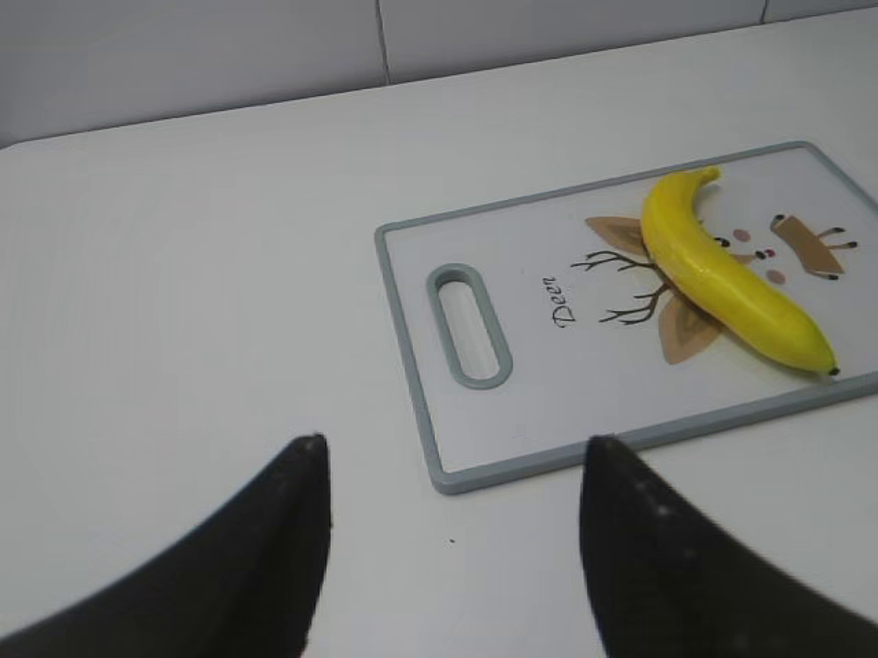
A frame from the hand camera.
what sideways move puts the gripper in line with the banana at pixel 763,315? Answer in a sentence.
The off-center distance of the banana at pixel 763,315 from the gripper centerline is 7.2 in right.
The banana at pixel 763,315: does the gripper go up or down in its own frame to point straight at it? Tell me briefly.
Move down.
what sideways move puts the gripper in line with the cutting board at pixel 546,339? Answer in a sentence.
The off-center distance of the cutting board at pixel 546,339 from the gripper centerline is 2.5 in right.
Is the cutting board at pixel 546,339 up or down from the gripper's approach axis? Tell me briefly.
Move down.
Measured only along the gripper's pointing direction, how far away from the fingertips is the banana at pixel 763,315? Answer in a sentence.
In the pointing direction, the distance still to close between the jaws and the banana at pixel 763,315 is 10.6 in.
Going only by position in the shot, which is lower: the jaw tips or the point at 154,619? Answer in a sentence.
In the shot, the point at 154,619 appears lower than the jaw tips.
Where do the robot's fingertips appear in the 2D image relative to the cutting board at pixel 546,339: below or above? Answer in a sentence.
The robot's fingertips appear below the cutting board at pixel 546,339 in the 2D image.
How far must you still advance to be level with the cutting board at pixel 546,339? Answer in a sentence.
Along the tool axis, the cutting board at pixel 546,339 sits beyond the tool tip by 12.0 in.
